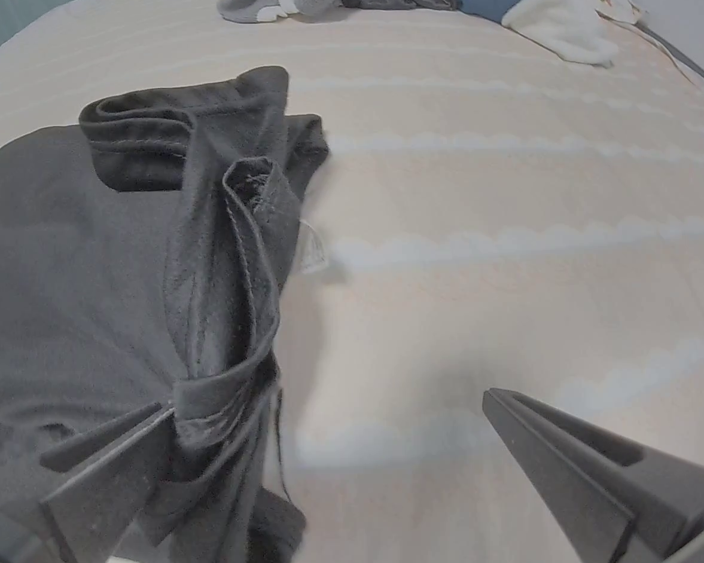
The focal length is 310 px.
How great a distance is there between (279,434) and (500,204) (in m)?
0.14

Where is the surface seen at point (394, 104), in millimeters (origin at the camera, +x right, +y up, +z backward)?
(30, 118, -190)

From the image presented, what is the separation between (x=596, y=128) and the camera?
195 millimetres

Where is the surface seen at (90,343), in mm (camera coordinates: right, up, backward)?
(-102, -27, -98)

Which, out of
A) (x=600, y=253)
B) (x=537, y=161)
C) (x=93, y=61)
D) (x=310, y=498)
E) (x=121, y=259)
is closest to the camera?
(x=310, y=498)

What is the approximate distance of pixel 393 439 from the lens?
0.10 metres

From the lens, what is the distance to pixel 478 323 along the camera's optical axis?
12.0cm

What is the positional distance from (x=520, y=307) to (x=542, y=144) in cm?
12.9

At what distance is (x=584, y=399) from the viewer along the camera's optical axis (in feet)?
0.34

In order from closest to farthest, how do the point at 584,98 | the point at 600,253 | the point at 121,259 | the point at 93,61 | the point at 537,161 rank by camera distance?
the point at 121,259 → the point at 600,253 → the point at 537,161 → the point at 584,98 → the point at 93,61

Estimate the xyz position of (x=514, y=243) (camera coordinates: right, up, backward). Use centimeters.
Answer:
(7.8, 1.7, -13.9)

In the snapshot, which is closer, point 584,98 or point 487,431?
point 487,431

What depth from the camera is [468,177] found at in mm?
158

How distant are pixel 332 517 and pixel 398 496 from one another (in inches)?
0.86

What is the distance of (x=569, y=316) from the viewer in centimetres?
12.1

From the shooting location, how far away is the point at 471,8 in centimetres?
31.0

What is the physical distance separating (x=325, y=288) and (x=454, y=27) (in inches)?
14.15

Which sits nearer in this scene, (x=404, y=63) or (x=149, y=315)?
(x=149, y=315)

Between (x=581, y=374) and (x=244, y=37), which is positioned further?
(x=244, y=37)

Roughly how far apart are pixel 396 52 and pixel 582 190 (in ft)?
0.64

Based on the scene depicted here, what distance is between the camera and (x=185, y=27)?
27.7 cm

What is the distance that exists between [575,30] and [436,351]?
412 millimetres

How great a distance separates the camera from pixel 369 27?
0.27 meters
